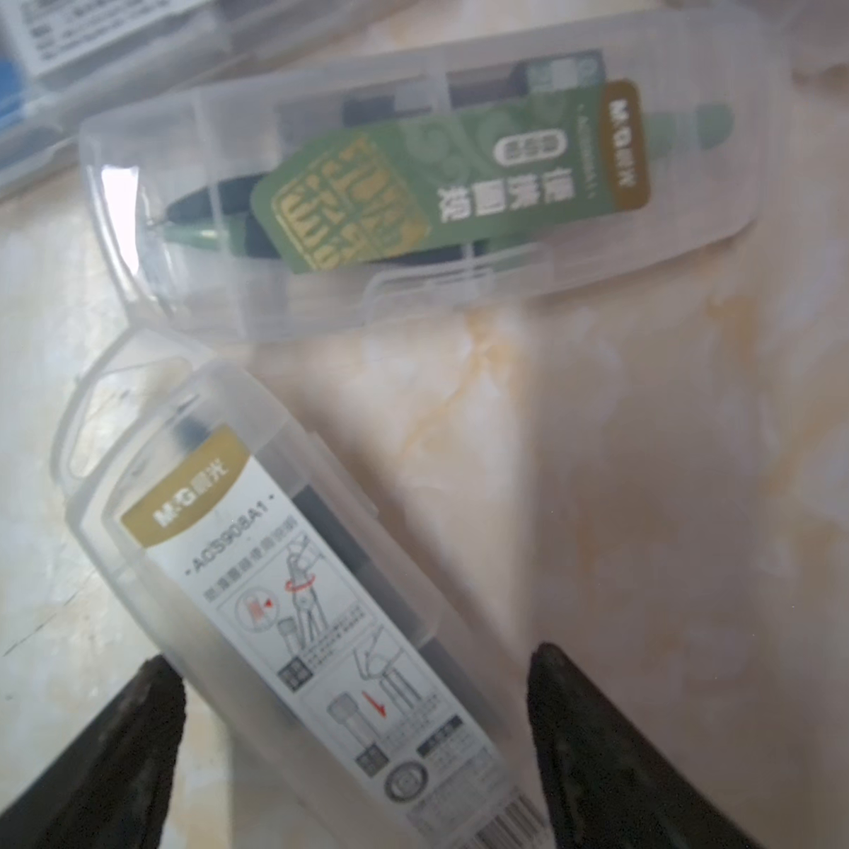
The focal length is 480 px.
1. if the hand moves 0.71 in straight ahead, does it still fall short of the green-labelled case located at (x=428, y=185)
Yes.
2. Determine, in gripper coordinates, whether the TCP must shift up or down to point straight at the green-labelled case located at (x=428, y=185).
up
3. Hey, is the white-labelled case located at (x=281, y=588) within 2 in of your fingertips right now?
Yes.
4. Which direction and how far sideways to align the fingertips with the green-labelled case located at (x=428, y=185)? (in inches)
0.5 right
